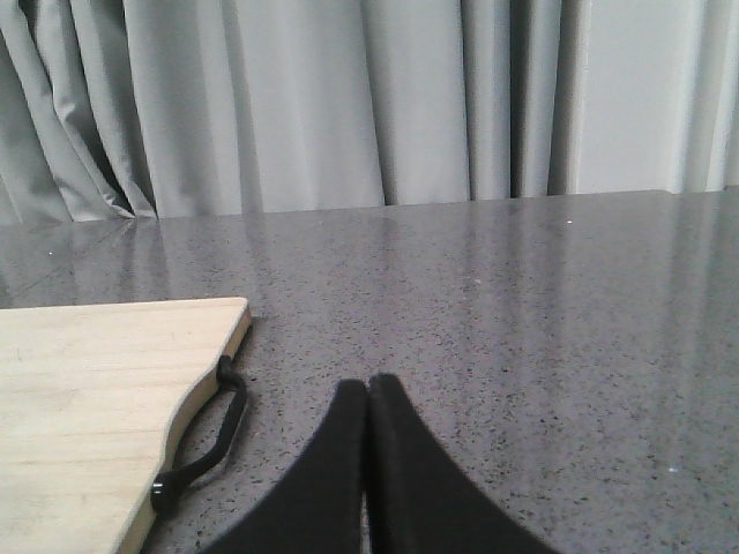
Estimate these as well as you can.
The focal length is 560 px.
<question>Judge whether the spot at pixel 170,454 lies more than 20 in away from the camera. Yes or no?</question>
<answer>No</answer>
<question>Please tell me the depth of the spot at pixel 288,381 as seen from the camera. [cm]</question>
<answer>32 cm</answer>
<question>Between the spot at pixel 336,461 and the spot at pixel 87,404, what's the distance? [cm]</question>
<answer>25 cm</answer>
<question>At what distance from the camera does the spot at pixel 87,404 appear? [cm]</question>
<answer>28 cm</answer>
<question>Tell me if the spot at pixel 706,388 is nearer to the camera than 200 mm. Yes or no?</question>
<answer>No</answer>
